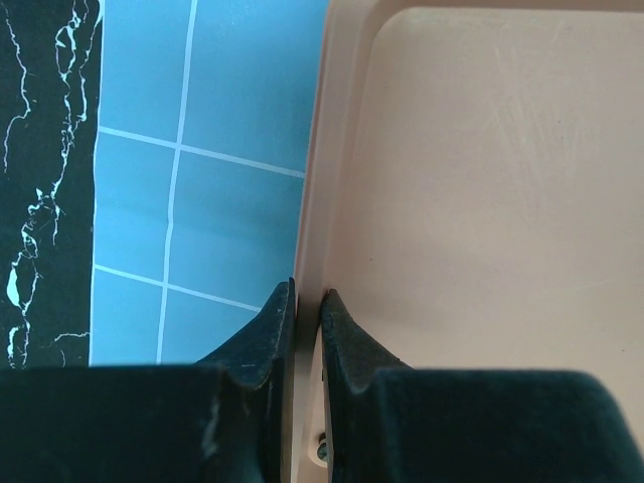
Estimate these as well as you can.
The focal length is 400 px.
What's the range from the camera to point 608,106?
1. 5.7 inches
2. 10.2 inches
1. 5.7 inches
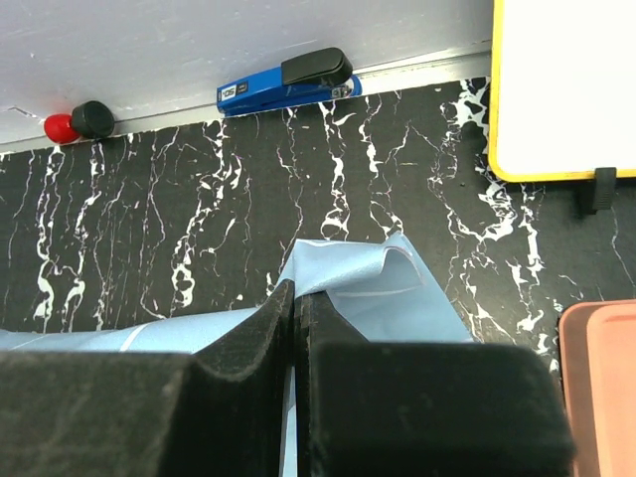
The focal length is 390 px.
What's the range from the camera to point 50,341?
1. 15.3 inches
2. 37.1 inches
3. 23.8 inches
1. 15.3 inches
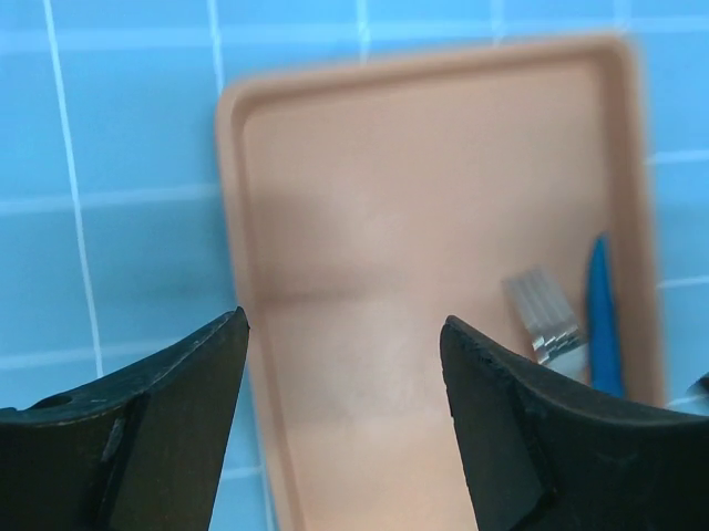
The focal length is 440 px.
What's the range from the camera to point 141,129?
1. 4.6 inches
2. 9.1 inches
2. 9.1 inches
